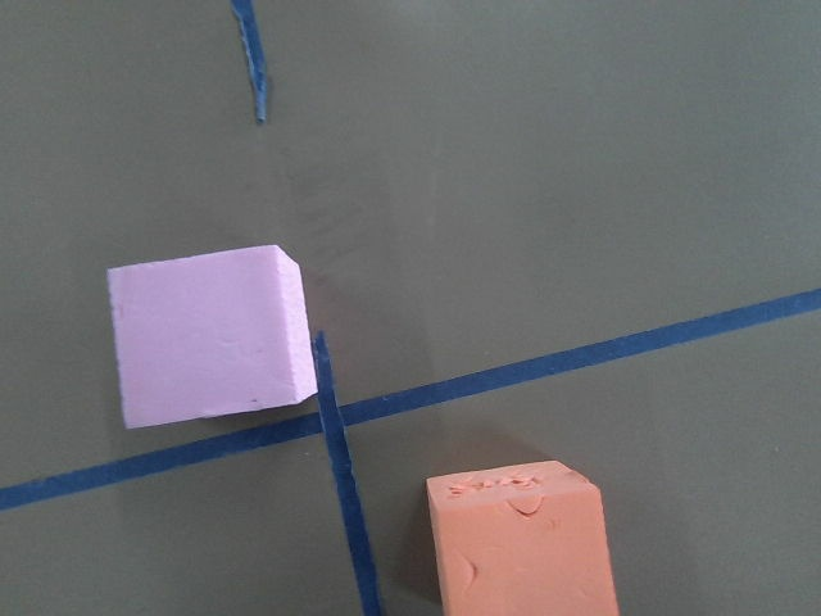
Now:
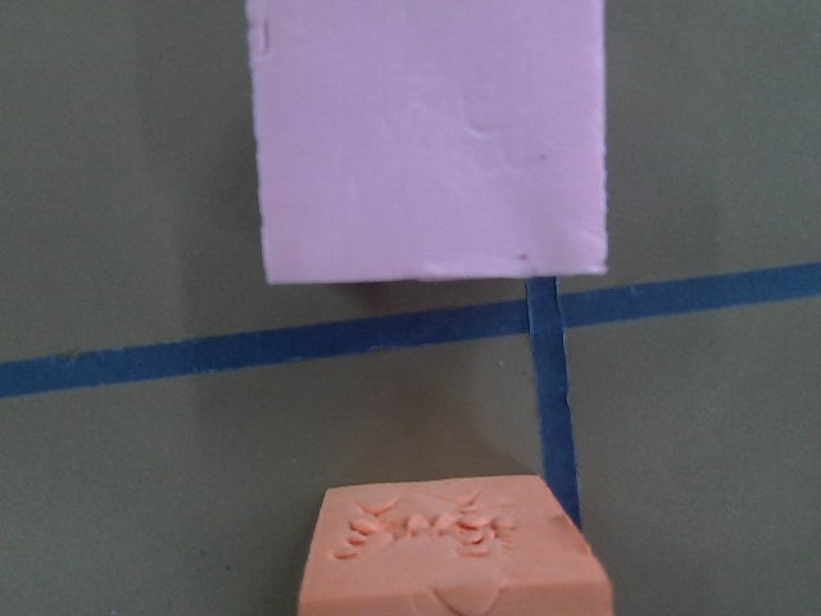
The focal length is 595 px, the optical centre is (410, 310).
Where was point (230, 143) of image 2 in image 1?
hidden
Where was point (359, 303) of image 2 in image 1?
[215, 426]
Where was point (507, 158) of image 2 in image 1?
[241, 353]
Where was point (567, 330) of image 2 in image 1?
[346, 427]
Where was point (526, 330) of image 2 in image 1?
[321, 431]
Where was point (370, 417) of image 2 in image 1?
[228, 498]
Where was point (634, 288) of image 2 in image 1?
[384, 396]
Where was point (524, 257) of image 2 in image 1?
[254, 400]
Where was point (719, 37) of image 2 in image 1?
[412, 244]
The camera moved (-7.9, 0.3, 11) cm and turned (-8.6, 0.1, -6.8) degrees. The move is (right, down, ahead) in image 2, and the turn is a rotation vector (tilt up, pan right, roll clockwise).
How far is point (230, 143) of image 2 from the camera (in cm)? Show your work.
In image 1: hidden, so can't triangulate
Depth by eye ≈ 16.0 cm
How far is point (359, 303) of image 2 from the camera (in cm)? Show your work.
In image 1: (215, 426)
Lens distortion: small
Corrected for the turn = (215, 426) rotated by (8.6, -0.1, 6.8) degrees = (210, 312)
Shift in x = 210 - 359 = -149 px
Pixels from centre = 210 - 410 = -200 px
Depth = (focal length × move right - pixels from centre × move ahead) / shift = (595 × (-7.9) - (-200) × 11) / (-149) = (-4700.5 - (-2200)) / (-149) = -2500.5 / (-149) = 16.8 cm
